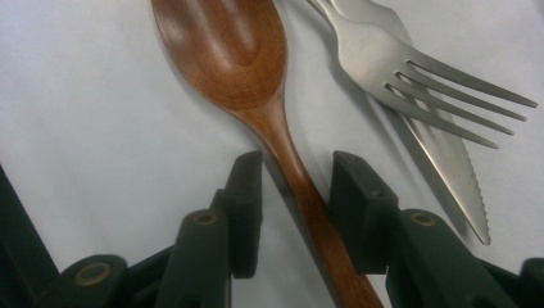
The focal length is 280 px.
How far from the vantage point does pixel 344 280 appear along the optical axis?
9.1 centimetres

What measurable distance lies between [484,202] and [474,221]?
0.012 m

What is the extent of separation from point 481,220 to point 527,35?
7.8 cm

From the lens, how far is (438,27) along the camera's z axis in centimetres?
11.3

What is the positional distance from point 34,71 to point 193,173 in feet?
0.244

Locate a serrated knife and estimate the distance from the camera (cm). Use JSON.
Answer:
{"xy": [458, 173], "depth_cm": 11.1}

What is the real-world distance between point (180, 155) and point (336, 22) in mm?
81

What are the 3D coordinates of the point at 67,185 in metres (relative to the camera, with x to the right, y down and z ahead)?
(-0.081, 0.012, 0.110)

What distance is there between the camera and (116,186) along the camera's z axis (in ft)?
0.361

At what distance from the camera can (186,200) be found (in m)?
0.111

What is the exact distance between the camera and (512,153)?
0.114 metres

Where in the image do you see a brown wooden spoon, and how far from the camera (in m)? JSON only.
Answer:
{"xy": [223, 51], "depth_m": 0.096}

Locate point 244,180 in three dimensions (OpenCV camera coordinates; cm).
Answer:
(-0.7, 0.7, 7.7)

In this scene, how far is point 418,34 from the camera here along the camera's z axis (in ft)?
0.371

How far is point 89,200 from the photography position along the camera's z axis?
0.110 m

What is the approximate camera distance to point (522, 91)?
4.50 inches

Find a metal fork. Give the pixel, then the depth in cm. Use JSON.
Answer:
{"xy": [409, 77], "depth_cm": 10.4}
